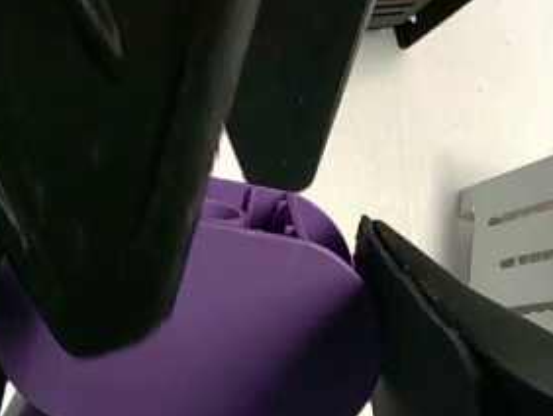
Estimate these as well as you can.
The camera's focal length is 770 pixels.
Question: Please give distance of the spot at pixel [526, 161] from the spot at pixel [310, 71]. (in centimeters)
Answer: Around 47.7cm

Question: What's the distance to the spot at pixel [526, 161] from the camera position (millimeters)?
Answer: Around 598mm

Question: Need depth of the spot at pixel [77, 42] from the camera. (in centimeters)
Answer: Around 7.8cm

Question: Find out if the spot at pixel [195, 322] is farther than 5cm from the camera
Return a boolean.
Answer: True

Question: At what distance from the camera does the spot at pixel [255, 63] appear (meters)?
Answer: Around 0.158m

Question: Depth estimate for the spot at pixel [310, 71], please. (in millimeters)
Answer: Around 157mm

